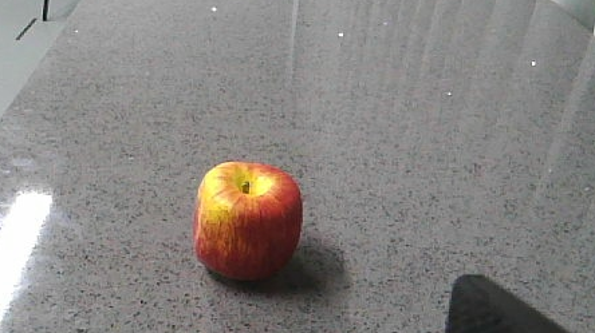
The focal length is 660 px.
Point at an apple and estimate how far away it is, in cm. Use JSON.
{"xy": [247, 228], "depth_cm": 38.7}
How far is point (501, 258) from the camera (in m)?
0.453
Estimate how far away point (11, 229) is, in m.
0.466
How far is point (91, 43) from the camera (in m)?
0.767
